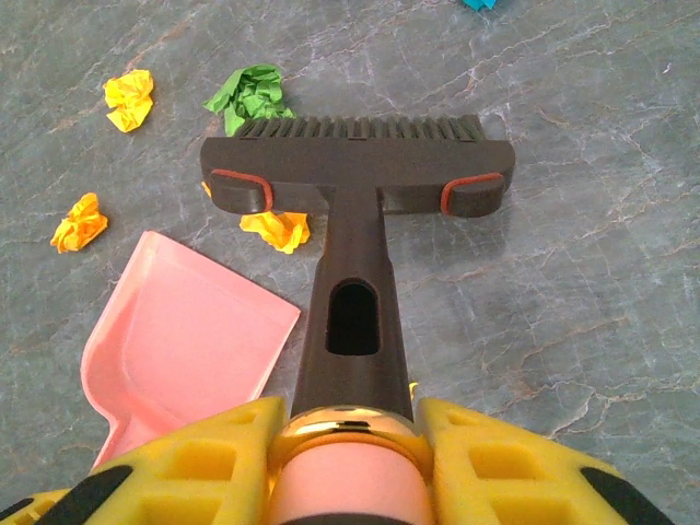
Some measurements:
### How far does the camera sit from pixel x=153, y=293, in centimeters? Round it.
33 cm.

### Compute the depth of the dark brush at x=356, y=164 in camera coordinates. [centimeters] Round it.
18 cm.

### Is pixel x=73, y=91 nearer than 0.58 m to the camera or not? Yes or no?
Yes.

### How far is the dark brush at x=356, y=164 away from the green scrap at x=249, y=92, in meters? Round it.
0.15 m.

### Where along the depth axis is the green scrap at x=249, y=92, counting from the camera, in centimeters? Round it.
29 cm.

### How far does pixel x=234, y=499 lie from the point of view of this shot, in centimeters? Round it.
6 cm.

